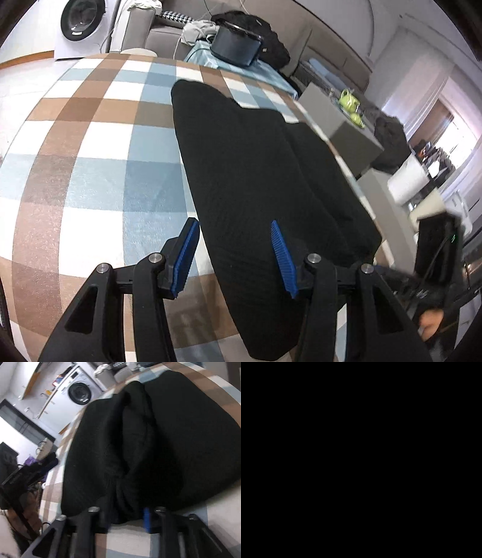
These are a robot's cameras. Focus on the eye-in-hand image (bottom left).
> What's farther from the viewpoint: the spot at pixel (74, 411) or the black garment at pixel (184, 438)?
the spot at pixel (74, 411)
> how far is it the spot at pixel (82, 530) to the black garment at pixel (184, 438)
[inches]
roughly 5.9 in
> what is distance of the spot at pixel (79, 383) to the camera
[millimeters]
roughly 1475 mm
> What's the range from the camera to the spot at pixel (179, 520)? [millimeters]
roughly 61 mm
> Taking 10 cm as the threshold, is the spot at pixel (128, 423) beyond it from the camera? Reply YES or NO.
YES
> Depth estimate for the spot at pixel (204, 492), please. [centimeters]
roughly 8.7 cm
